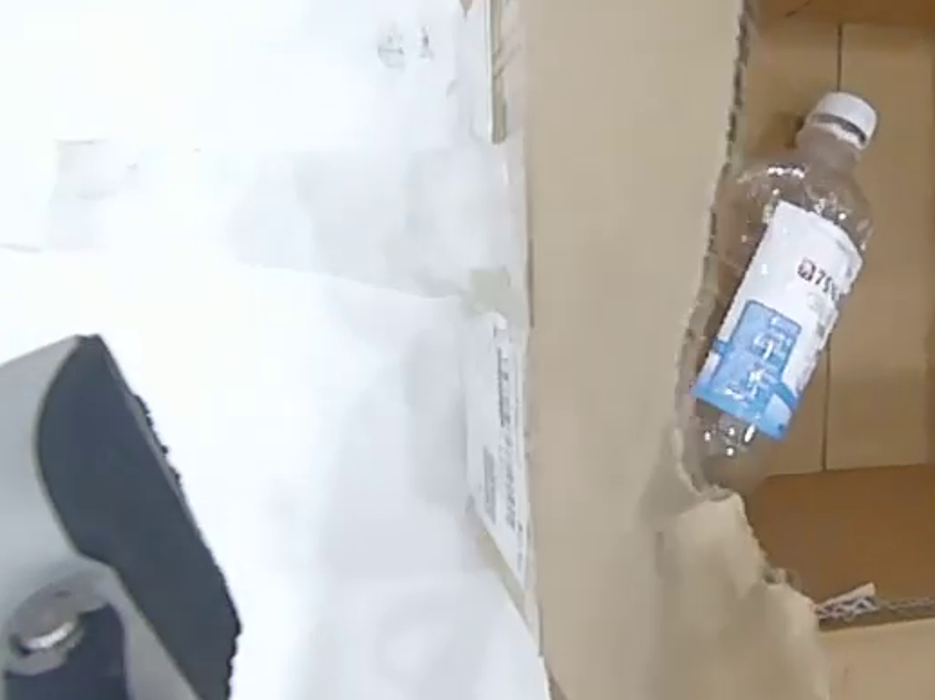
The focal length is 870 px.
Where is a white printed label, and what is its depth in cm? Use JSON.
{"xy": [774, 328], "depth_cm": 34.5}
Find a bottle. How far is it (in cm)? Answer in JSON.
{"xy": [798, 241], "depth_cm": 34.5}
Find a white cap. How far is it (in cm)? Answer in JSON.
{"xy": [847, 116], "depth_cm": 37.1}
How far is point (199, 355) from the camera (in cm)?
36.3
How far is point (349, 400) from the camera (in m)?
0.382
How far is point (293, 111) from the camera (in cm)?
36.2
